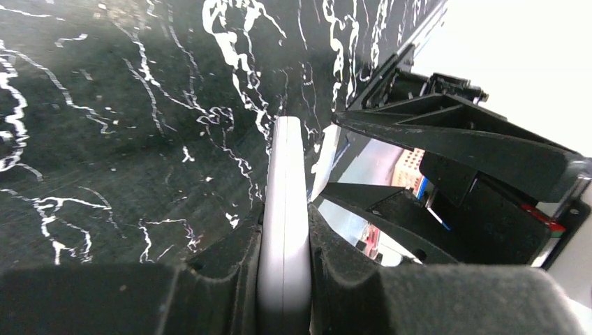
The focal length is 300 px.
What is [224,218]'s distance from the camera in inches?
11.57

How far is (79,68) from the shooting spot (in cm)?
14.7

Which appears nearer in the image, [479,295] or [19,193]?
[479,295]

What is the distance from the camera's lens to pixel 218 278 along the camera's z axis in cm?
6.1

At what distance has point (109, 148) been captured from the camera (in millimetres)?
175

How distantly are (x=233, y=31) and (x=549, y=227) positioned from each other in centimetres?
22.1

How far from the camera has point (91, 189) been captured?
17.5 cm

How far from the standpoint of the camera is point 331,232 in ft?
0.345

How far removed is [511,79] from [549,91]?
2.95 inches

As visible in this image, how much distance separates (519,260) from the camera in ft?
0.497

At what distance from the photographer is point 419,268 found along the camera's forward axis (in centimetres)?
3.4

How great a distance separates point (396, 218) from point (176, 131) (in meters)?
0.161

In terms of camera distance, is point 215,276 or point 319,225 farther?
point 319,225

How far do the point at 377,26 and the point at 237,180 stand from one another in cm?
29.8

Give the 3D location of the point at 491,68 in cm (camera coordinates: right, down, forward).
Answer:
(46.1, -23.5, 68.4)

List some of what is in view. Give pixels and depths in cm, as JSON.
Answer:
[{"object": "white remote", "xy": [286, 181], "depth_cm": 12.6}]

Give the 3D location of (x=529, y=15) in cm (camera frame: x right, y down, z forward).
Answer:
(47.1, -30.6, 58.8)

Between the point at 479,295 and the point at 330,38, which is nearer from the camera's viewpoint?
the point at 479,295
